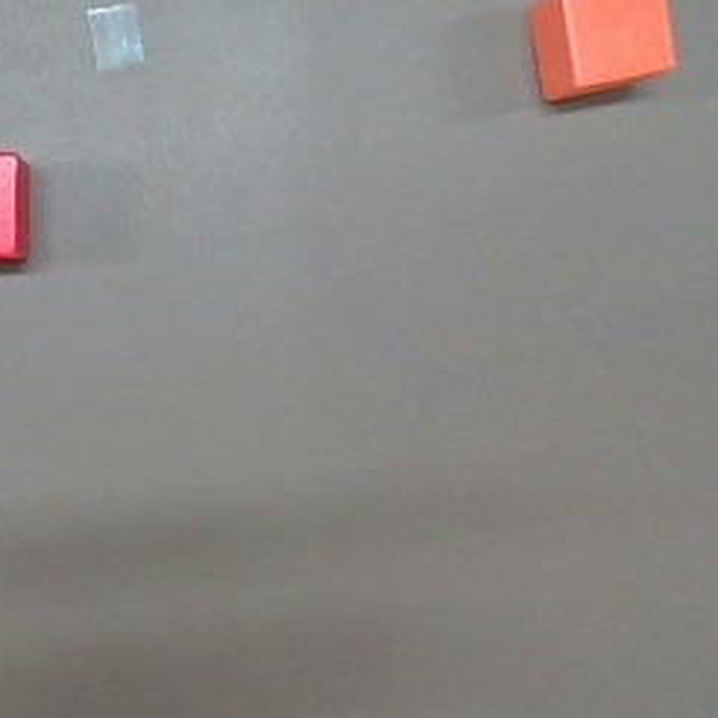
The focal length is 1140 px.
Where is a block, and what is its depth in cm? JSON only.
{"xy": [596, 27], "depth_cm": 53.9}
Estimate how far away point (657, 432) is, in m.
0.617
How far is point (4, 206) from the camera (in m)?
0.535
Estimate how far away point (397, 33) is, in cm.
57.7
